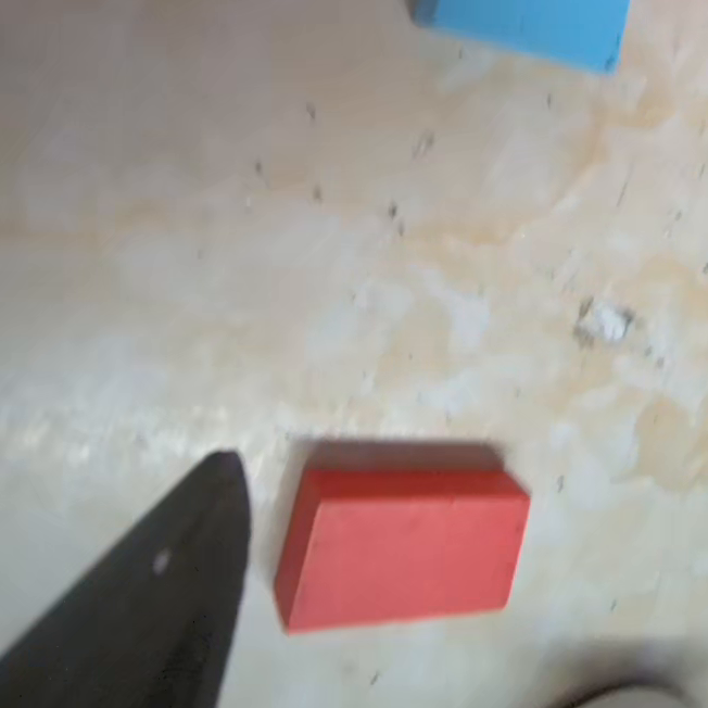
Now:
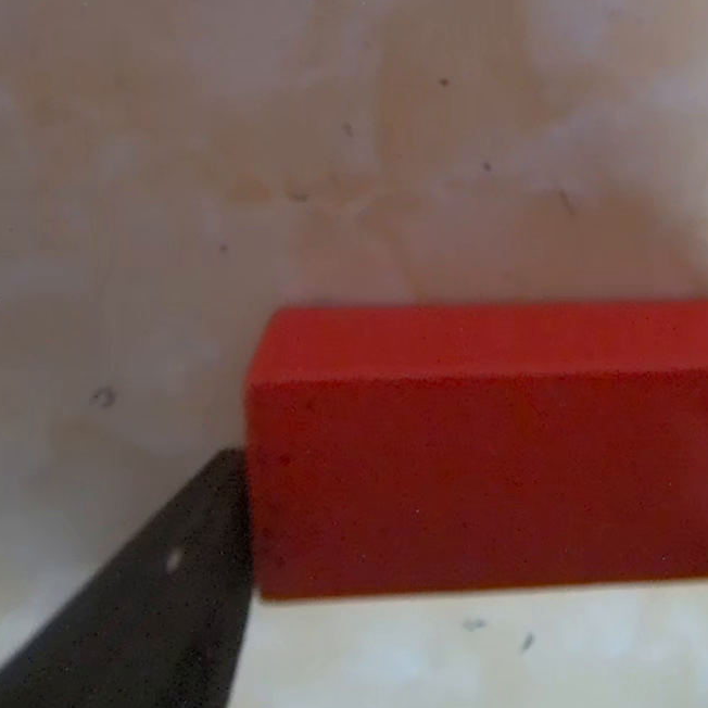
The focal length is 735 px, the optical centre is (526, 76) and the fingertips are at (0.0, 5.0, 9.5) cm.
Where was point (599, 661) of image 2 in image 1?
[407, 690]
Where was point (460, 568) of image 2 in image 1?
[386, 606]
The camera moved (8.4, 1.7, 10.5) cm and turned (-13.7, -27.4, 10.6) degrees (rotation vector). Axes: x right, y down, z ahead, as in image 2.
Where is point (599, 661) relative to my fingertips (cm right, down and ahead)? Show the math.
Match in image 1: (407, 690)
Lens distortion: small
Corrected for the turn = (407, 690) rotated by (13.7, 27.4, -10.6) degrees = (852, 445)
Disparity in x = 852 − 599 = 253 px
Pixels from centre = 852 − 526 = 326 px
Depth = (focal length × move right − pixels from centre × move ahead) ÷ disparity = (735 × 8.4 − 326 × 10.5) ÷ 253 = (6174 − 3423) ÷ 253 = 2751 ÷ 253 = 10.9 cm
Right of the camera ≈ 1.1 cm
Down from the camera ≈ 8.1 cm
From the fingertips = (right, down, depth) − fingertips = (1.1, 8.1, 10.9) − (0.0, 5.0, 9.5) = (1.1, 3.1, 1.4) cm
Would closing now pinch that exact spot? no
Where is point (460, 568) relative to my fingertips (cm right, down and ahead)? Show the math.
Match in image 1: (386, 606)
Lens distortion: small
Corrected for the turn = (386, 606) rotated by (13.7, 27.4, -10.6) degrees = (819, 376)
Disparity in x = 819 − 460 = 359 px
Pixels from centre = 819 − 526 = 293 px
Depth = (focal length × move right − pixels from centre × move ahead) ÷ disparity = (735 × 8.4 − 293 × 10.5) ÷ 359 = (6174 − 3076.5) ÷ 359 = 3097.5 ÷ 359 = 8.6 cm
Right of the camera ≈ -0.8 cm
Down from the camera ≈ 5.4 cm
From the fingertips = (right, down, depth) − fingertips = (-0.8, 5.4, 8.6) − (0.0, 5.0, 9.5) = (-0.8, 0.4, -0.9) cm
Would closing now pinch that exact spot? yes
